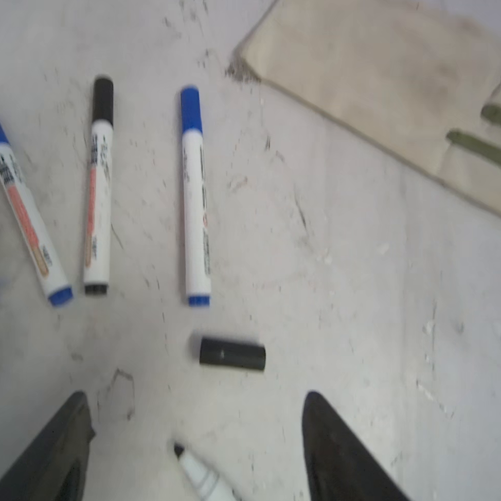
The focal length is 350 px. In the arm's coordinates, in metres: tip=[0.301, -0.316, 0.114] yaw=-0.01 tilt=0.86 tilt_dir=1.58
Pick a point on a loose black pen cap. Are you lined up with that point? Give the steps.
Loose black pen cap: pixel (232, 354)
Going straight down, the gripper lands at: (198, 395)
Offset right in the image ≈ 0.018 m
Offset up in the image ≈ 0.018 m
Image right, in the arm's axes = (cos(yaw), sin(yaw)) = (cos(-0.01), sin(-0.01)) = (1.000, -0.010)
Image up, in the arm's axes = (-sin(yaw), cos(yaw)) = (0.010, 1.000)
Move = offset right · image right + offset up · image up = 0.018 · (1.000, -0.010) + 0.018 · (0.010, 1.000) = (0.018, 0.018) m
New position = tip + move = (0.301, -0.316) + (0.018, 0.018) = (0.319, -0.298) m
Length of the move = √(0.018² + 0.018²) = 0.025 m
Lined up (within 0.02 m)? 0.025 ≥ 0.02, so no
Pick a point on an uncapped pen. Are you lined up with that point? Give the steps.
Uncapped pen: pixel (212, 485)
Going straight down, the gripper lands at: (198, 395)
Offset right in the image ≈ 0.006 m
Offset up in the image ≈ -0.038 m
Image right, in the arm's axes = (cos(yaw), sin(yaw)) = (cos(-0.01), sin(-0.01)) = (1.000, -0.010)
Image up, in the arm's axes = (-sin(yaw), cos(yaw)) = (0.010, 1.000)
Move = offset right · image right + offset up · image up = 0.006 · (1.000, -0.010) + (-0.038) · (0.010, 1.000) = (0.006, -0.038) m
New position = tip + move = (0.301, -0.316) + (0.006, -0.038) = (0.307, -0.354) m
Length of the move = √(0.006² + (-0.038)²) = 0.038 m
Lined up (within 0.02 m)? 0.038 ≥ 0.02, so no
